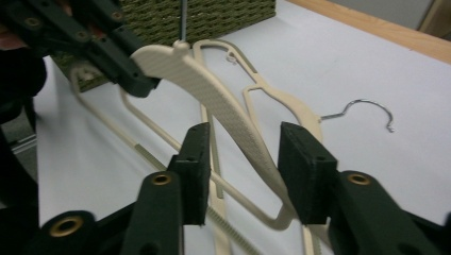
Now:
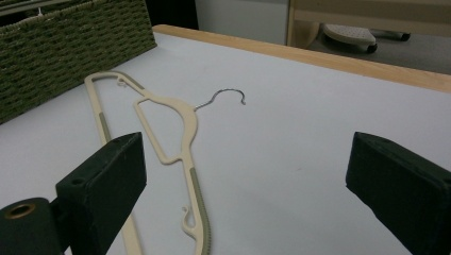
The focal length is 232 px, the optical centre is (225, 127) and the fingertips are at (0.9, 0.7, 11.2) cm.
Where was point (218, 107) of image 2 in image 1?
[351, 125]
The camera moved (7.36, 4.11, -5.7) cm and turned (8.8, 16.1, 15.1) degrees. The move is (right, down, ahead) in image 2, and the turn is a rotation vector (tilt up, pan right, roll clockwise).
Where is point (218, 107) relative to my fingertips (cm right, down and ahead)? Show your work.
Match in image 1: (351, 125)
Lens distortion: small
With the camera's turn undone = (351, 125) rotated by (-8.8, -16.1, -15.1) degrees = (277, 137)
Shift in x = 277 - 218 = 59 px
Pixels from centre = 277 - 225 = 52 px
Depth = (focal length · move right - pixels from centre · move ahead) / shift = (232 · 7.36 - 52 · (-5.7)) / 59 = (1707.52 - (-296.4)) / 59 = 2003.92 / 59 = 34.0 cm
Right of the camera = (x - centre x) · depth / focal length = (218 - 225) · 34.0 / 232 = -1.0 cm
Down from the camera = (y - centre y) · depth / focal length = (107 - 127) · 34.0 / 232 = -2.9 cm
From the fingertips = (right, down, depth) - fingertips = (-1.0, -2.9, 34.0) - (0.9, 0.7, 11.2) = (-1.9, -3.6, 22.8) cm
Would the fingertips close on that exact spot? no
